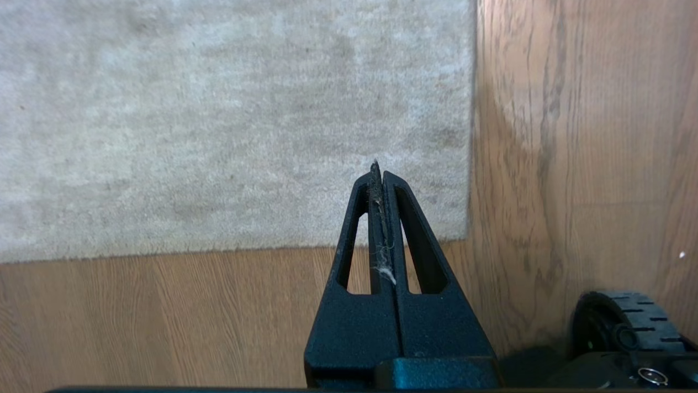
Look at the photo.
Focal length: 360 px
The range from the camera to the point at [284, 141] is 508 millimeters.
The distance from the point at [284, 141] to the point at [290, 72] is 93 millimeters.
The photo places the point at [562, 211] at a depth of 517 millimeters.
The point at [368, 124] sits 494 millimeters from the camera.
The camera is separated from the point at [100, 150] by 528 millimeters.
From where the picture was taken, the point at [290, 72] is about 489 millimeters away.
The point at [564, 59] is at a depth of 476 millimeters.
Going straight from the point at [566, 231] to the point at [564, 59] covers 240 millimeters.
